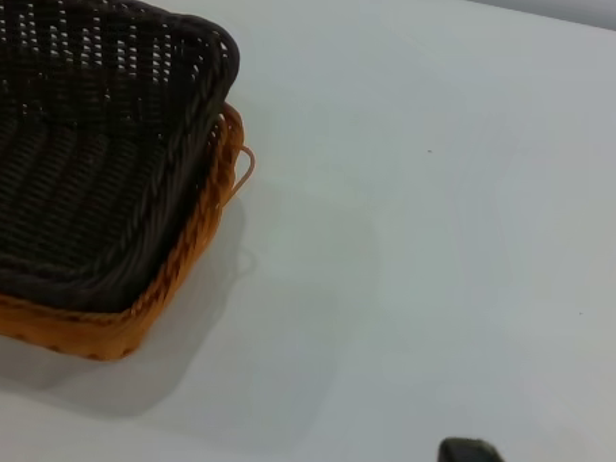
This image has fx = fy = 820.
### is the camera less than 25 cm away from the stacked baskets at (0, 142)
no

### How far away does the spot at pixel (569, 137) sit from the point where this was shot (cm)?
68.1 cm

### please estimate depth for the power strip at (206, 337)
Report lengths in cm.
not in this picture

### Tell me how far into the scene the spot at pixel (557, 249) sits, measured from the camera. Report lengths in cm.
60.8 cm

